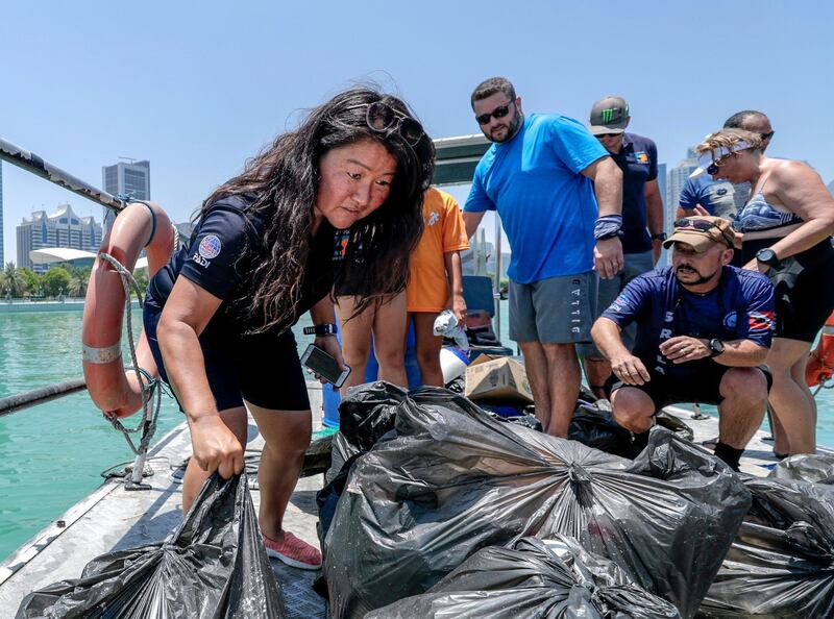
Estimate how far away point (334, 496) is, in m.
1.830
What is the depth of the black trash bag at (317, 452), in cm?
265.2
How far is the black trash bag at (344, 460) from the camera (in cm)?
200.0
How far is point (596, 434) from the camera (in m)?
3.045
